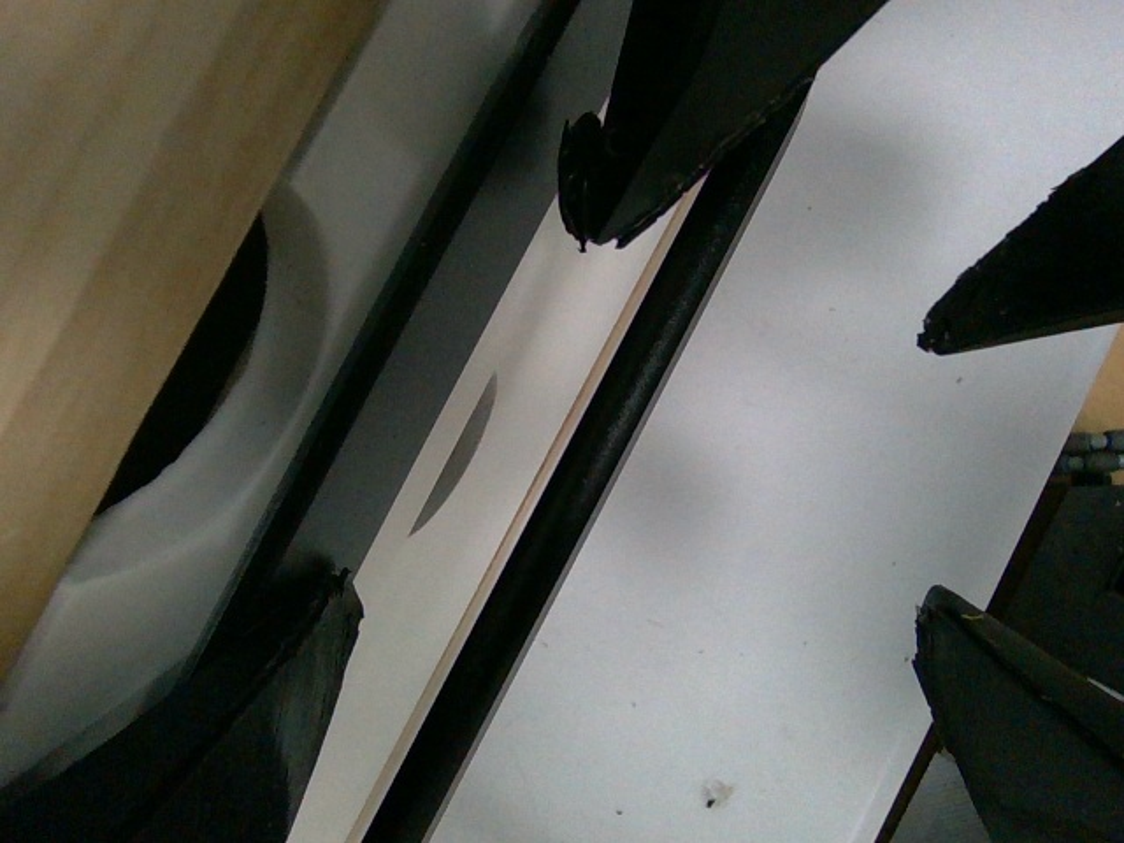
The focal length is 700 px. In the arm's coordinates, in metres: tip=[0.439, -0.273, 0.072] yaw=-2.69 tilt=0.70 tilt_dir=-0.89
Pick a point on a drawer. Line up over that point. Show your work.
Drawer: at (378, 157)
Where the gripper would land: (659, 559)
Error right in the image ≈ -0.023 m
Error up in the image ≈ 0.046 m
Image right, in the arm's axes = (cos(yaw), sin(yaw)) = (cos(-2.69), sin(-2.69)) = (-0.900, -0.436)
Image up, in the arm's axes = (-sin(yaw), cos(yaw)) = (0.436, -0.900)
Move = error right * image right + error up * image up = -0.023 * (-0.900, -0.436) + 0.046 * (0.436, -0.900) = (0.041, -0.031) m
Goal = tip + move = (0.439, -0.273) + (0.041, -0.031) = (0.480, -0.304) m
Distance to move = sqrt(0.041^2 + (-0.031)^2) = 0.051 m
Already lined up (within 0.02 m)? 0.051 >= 0.02, so no
